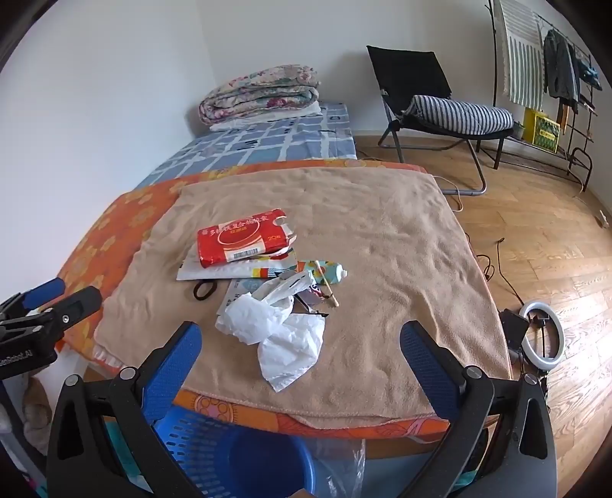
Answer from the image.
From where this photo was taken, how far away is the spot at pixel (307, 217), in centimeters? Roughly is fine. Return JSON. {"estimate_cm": 43}
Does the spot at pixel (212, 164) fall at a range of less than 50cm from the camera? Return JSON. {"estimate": false}
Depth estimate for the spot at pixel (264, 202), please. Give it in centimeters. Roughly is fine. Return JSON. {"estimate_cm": 48}
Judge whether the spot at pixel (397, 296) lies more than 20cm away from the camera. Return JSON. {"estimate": true}
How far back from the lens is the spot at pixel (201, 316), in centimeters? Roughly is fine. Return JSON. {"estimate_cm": 30}
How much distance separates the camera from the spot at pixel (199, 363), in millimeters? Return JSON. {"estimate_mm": 258}
